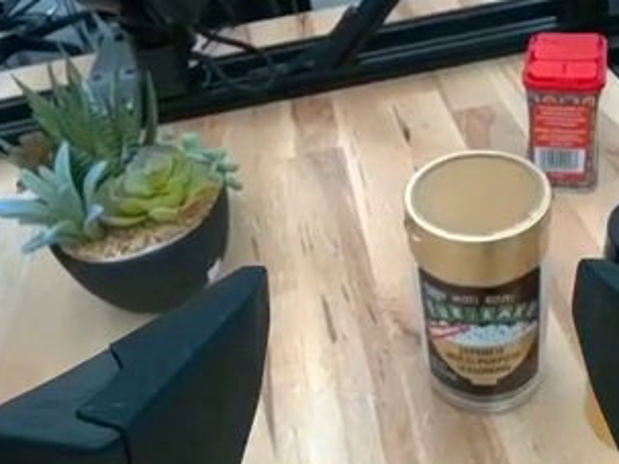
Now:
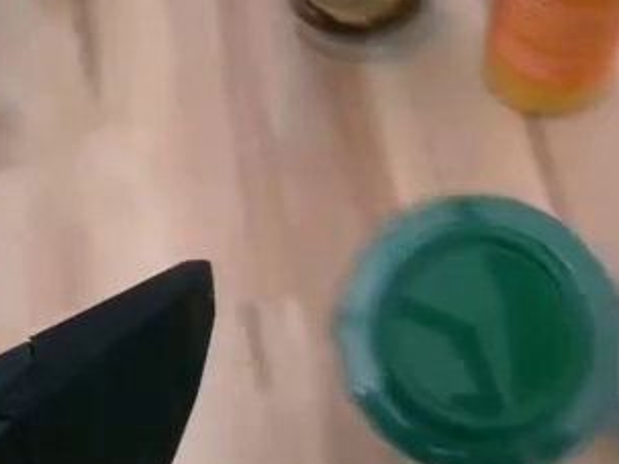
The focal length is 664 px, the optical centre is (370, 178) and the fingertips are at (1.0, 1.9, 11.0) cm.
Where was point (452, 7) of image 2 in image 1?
[555, 368]
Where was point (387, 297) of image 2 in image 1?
out of view
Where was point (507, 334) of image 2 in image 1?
out of view
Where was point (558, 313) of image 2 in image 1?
out of view
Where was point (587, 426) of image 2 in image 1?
out of view
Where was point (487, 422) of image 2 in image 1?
out of view
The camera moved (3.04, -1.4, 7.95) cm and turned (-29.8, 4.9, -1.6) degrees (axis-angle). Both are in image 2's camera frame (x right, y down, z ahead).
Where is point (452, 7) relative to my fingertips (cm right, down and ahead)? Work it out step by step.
Same point in image 1: (555, 368)
Lens distortion: small
Corrected for the turn = (555, 368) rotated by (29.8, -4.9, 1.6) degrees = (492, 18)
Shift in x = 492 - 452 = 40 px
Pixels from centre = 492 - 370 = 122 px
Depth = (focal length · move right - pixels from centre · move ahead) / shift = (664 · 3.04 - 122 · 7.95) / 40 = (2018.56 - 969.9) / 40 = 1048.66 / 40 = 26.2 cm
Right of the camera = (x - centre x) · depth / focal length = (452 - 370) · 26.2 / 664 = 3.2 cm
Down from the camera = (y - centre y) · depth / focal length = (7 - 178) · 26.2 / 664 = -6.7 cm
Offset = (right, down, depth) - fingertips = (3.2, -6.7, 26.2) - (1.0, 1.9, 11.0) = (2.2, -8.6, 15.2) cm
Would the fingertips close on that exact spot? no
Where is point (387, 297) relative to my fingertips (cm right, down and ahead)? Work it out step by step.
Same point in image 1: out of view, so can't triangulate
Estimated depth ≈ 10.6 cm
Right of the camera = (x - centre x) · depth / focal length = (387 - 370) · 10.6 / 664 = 0.3 cm
Down from the camera = (y - centre y) · depth / focal length = (297 - 178) · 10.6 / 664 = 1.9 cm
Offset = (right, down, depth) - fingertips = (0.3, 1.9, 10.6) - (1.0, 1.9, 11.0) = (-0.7, 0.0, -0.4) cm
Would the fingertips close on that exact spot? yes
